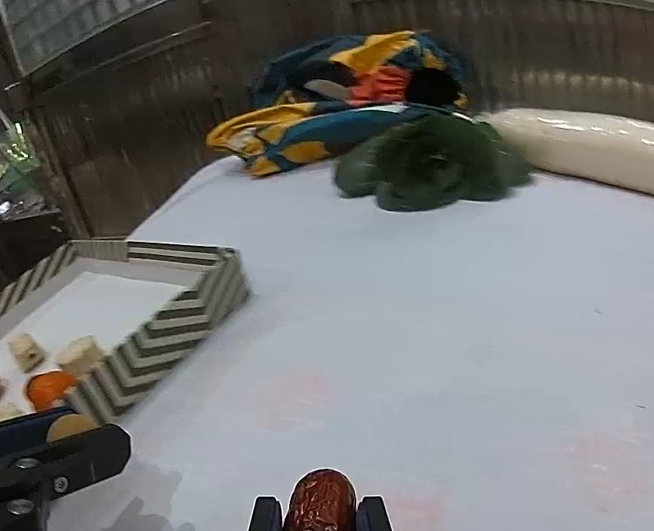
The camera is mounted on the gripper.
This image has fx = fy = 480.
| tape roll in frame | no |
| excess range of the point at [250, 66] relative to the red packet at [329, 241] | no red packet visible |
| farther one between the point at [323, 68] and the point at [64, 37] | the point at [64, 37] |
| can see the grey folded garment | no |
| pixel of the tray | [152, 340] |
